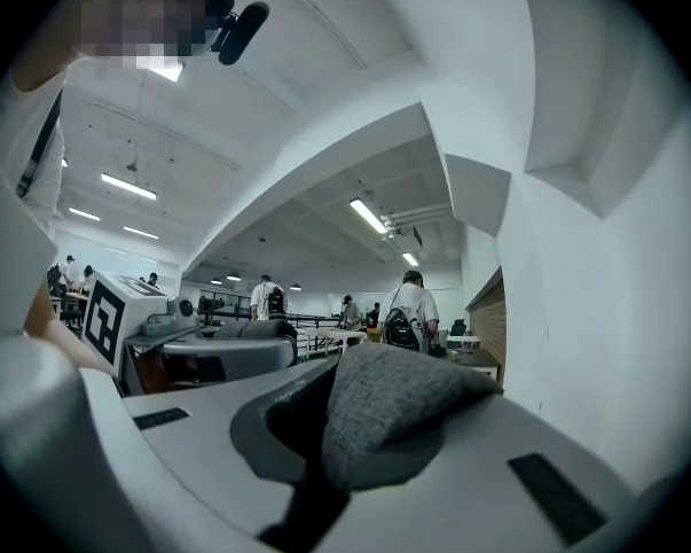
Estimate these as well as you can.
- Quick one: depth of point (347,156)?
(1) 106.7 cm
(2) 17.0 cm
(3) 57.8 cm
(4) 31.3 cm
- 1
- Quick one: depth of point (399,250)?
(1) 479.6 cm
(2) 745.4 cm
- 1
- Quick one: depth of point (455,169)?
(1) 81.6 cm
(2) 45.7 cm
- 2
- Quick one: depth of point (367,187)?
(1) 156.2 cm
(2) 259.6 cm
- 2
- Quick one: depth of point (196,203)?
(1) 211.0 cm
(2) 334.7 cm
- 2
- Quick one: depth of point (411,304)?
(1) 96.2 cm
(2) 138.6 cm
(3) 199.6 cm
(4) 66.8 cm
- 2
